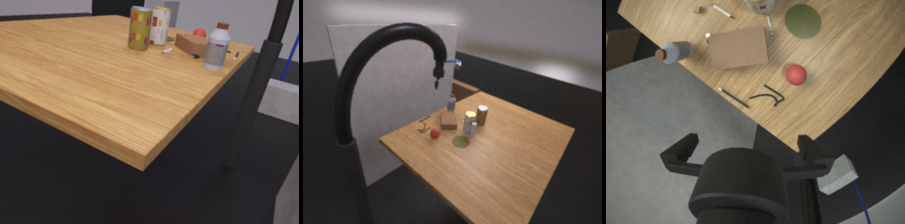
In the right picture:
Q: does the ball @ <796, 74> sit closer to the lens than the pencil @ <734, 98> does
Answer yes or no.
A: Yes.
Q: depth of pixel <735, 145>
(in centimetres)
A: 85.0 centimeters.
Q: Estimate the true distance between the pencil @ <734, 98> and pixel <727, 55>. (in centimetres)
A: 13.7 centimeters.
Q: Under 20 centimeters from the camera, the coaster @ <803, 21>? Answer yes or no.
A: No.
